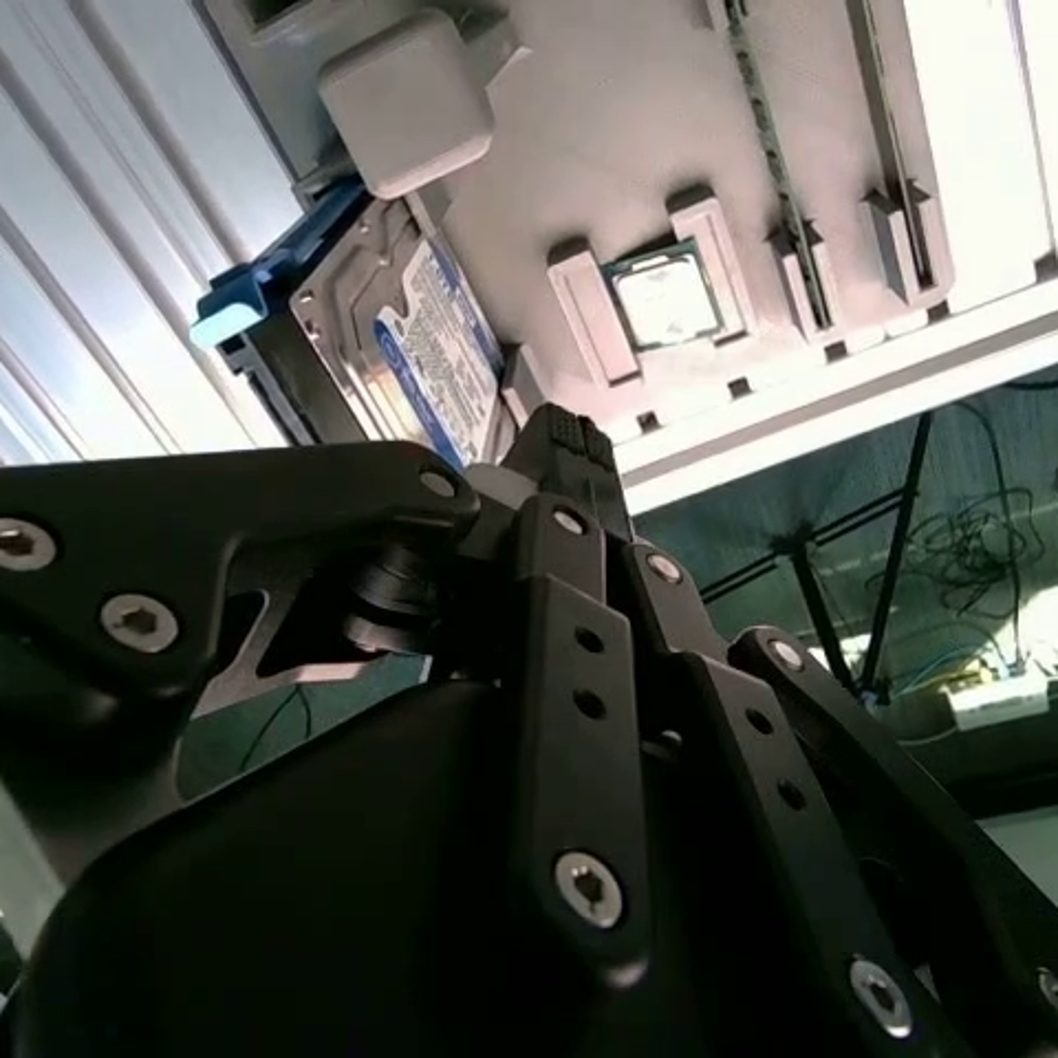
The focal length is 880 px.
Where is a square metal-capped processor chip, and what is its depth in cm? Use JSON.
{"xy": [662, 287], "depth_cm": 32.3}
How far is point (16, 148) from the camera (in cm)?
32.6
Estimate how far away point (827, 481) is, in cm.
131.8
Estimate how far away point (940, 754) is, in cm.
163.7
